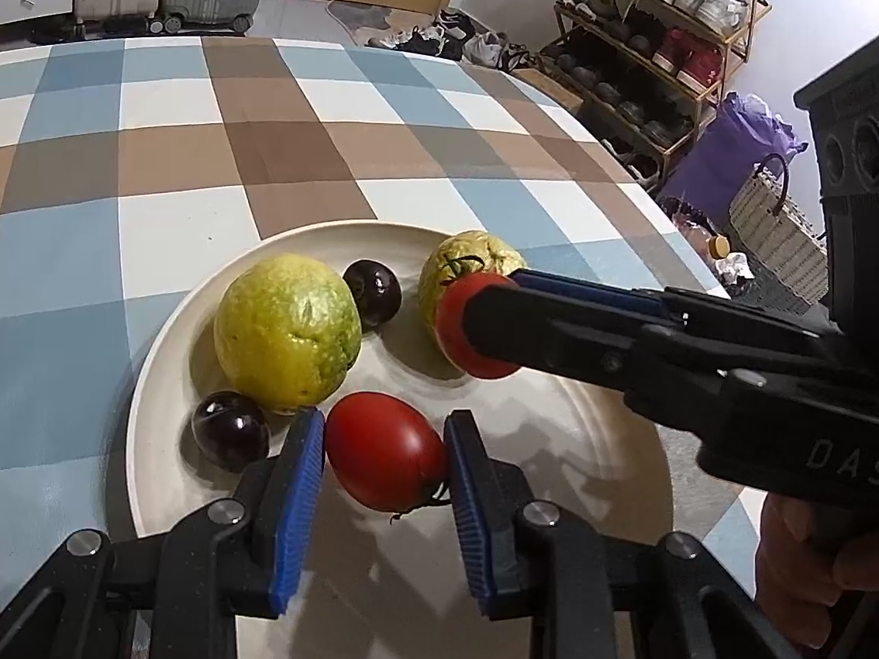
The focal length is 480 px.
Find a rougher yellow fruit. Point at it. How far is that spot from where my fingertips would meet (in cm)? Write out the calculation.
Where the fingertips would meet: pixel (382, 424), depth ≈ 13.1 cm
Rougher yellow fruit: pixel (286, 321), depth ≈ 15.4 cm
Ahead = object depth - fingertip depth = 15.4 - 13.1 = 2.3 cm
Right of the fingertips ≈ -3.2 cm
Down from the fingertips ≈ -2.8 cm
Total distance = √(ahead² + right² + down²) = √(2.3² + (-3.2)² + (-2.8)²) = 4.8 cm
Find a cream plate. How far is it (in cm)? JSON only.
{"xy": [385, 653], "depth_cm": 13.5}
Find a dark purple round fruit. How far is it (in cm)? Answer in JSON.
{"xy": [230, 429], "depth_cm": 14.8}
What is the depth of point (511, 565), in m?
0.068
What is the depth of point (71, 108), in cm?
27.2
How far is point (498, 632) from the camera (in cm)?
14.8
